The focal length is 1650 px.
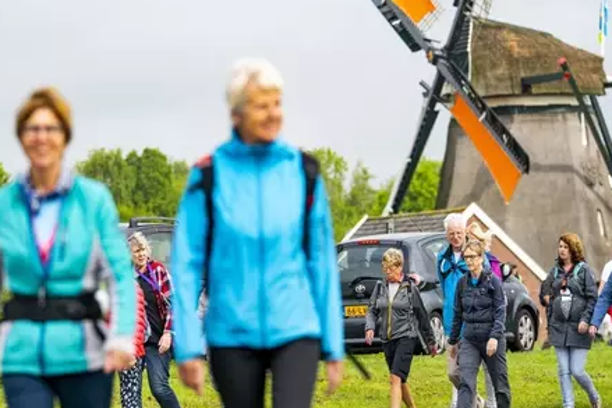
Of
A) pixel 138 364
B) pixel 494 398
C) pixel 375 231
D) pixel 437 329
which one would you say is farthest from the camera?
pixel 375 231

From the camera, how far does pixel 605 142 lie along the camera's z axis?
46753mm

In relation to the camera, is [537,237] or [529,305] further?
[537,237]

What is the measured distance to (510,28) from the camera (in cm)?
4658

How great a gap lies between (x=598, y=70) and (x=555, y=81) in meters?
2.27

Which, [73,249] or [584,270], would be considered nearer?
[73,249]

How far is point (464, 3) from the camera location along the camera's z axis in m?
45.4

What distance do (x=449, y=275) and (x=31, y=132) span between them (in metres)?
10.4

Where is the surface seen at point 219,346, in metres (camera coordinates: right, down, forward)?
(-0.36, 0.59, 6.85)

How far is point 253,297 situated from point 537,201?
4042cm

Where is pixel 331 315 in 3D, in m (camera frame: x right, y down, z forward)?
(0.11, 0.47, 6.97)

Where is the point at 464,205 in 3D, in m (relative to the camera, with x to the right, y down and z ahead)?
(4.52, 0.04, 47.10)

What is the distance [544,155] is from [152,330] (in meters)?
32.9

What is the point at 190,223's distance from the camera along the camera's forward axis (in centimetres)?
691

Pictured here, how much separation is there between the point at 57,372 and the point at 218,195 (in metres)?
1.01

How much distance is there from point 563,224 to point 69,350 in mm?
40823

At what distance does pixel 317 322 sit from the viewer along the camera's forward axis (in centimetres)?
690

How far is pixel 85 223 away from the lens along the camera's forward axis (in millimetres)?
6548

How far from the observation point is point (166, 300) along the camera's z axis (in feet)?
48.6

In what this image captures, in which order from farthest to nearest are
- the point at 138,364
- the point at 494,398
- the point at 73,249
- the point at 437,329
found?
1. the point at 437,329
2. the point at 494,398
3. the point at 138,364
4. the point at 73,249

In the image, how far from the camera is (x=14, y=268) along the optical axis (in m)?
6.48

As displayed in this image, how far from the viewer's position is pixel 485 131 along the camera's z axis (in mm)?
44118

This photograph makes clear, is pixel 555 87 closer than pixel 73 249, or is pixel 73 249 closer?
pixel 73 249
